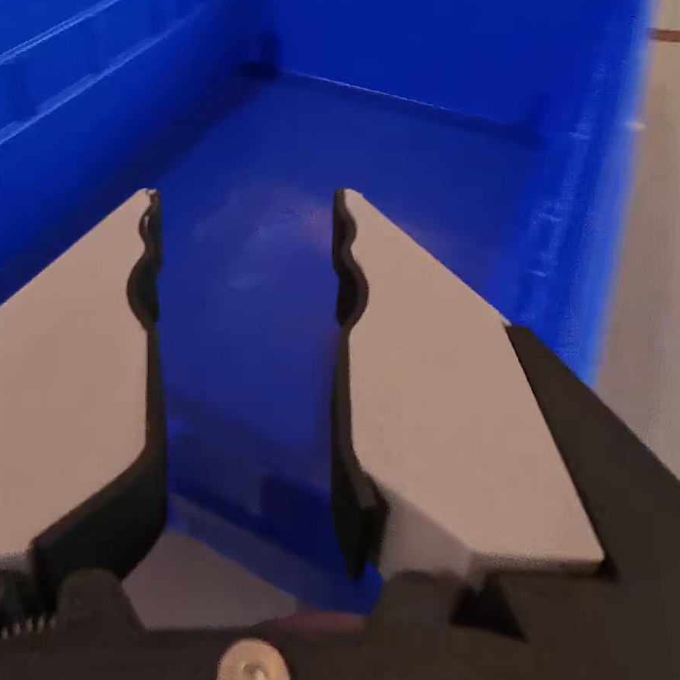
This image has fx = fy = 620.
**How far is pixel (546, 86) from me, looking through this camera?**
approximately 31.9 centimetres

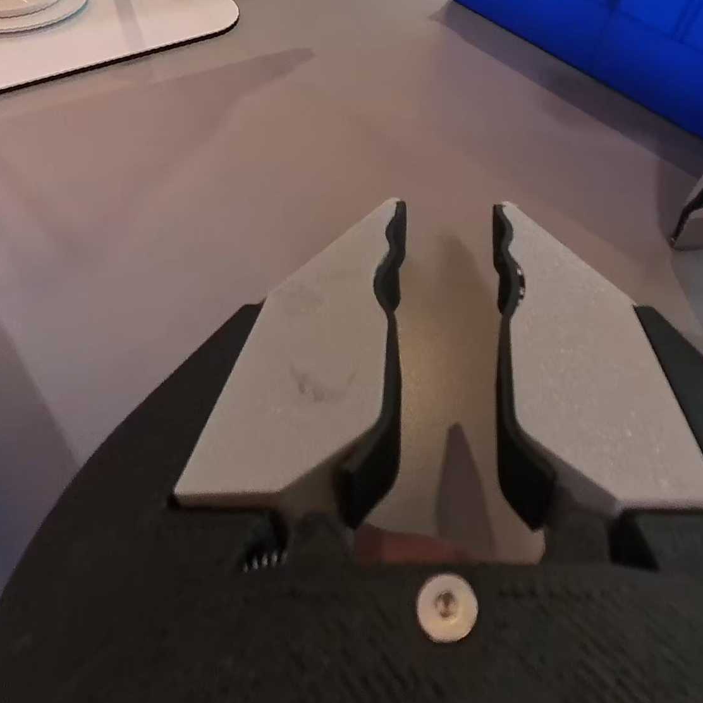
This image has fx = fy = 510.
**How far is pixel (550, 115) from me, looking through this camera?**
approximately 28.8 centimetres

